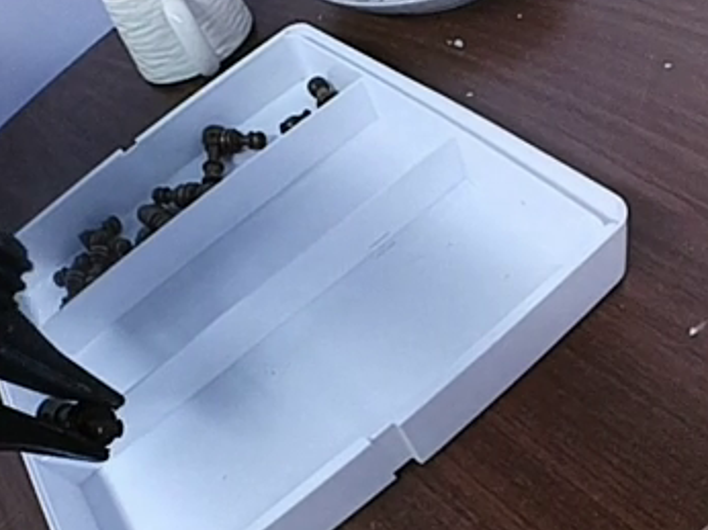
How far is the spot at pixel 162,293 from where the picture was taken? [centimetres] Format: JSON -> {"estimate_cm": 38.4}
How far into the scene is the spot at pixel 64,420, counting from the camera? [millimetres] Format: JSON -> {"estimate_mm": 224}
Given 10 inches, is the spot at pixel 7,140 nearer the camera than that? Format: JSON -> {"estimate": false}
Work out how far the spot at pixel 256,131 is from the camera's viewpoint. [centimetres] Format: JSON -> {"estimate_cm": 42.9}
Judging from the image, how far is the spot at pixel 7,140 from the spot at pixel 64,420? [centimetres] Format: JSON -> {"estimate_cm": 44.1}
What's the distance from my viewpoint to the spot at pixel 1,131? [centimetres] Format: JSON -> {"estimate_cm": 58.8}
